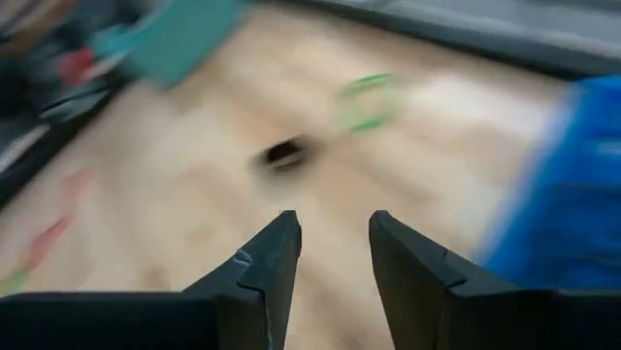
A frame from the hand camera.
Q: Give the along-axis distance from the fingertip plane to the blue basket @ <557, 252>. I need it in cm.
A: Roughly 5.8 cm.
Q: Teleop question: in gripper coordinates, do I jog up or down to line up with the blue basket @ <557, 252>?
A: Down.
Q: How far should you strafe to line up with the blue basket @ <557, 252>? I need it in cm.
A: Right 13.3 cm.
